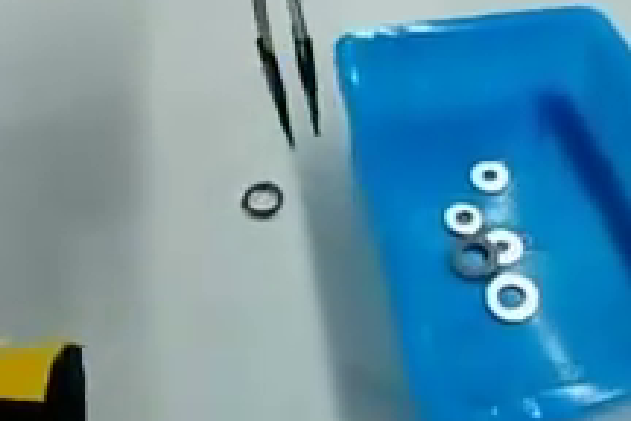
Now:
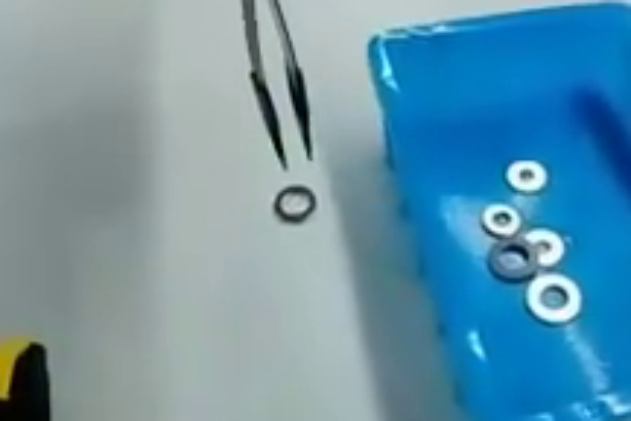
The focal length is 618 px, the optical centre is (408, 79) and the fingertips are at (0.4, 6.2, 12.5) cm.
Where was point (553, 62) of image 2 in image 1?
[520, 65]
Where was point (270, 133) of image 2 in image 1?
[276, 105]
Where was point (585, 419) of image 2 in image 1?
[535, 415]
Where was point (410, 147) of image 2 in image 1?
[373, 147]
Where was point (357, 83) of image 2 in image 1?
[330, 81]
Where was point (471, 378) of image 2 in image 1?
[427, 374]
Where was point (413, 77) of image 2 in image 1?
[378, 78]
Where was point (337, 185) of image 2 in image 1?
[304, 183]
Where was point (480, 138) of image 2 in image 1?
[445, 139]
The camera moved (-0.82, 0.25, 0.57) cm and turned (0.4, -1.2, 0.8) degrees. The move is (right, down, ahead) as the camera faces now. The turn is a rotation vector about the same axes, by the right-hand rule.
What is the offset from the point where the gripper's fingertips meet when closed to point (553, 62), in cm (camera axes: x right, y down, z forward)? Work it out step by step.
Same point in image 1: (520, 65)
Lens distortion: too large to triangulate
Depth ≈ 27.7 cm
Right of the camera = (x − centre x) × depth / focal length = (553 − 408) × 27.7 / 618 = 6.5 cm
Down from the camera = (y − centre y) × depth / focal length = (62 − 79) × 27.7 / 618 = -0.8 cm
From the fingertips = (right, down, depth) − fingertips = (6.5, -0.8, 27.7) − (0.4, 6.2, 12.5) = (6.1, -7.0, 15.2) cm
If I closed now, would that point be between the fingertips? no
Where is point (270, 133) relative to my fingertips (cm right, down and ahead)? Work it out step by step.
Same point in image 1: (276, 105)
Lens distortion: too large to triangulate
Depth ≈ 20.9 cm
Right of the camera = (x − centre x) × depth / focal length = (270 − 408) × 20.9 / 618 = -4.7 cm
Down from the camera = (y − centre y) × depth / focal length = (133 − 79) × 20.9 / 618 = 1.8 cm
From the fingertips = (right, down, depth) − fingertips = (-4.7, 1.8, 20.9) − (0.4, 6.2, 12.5) = (-5.1, -4.4, 8.4) cm
If I closed now, would that point be between the fingertips? no
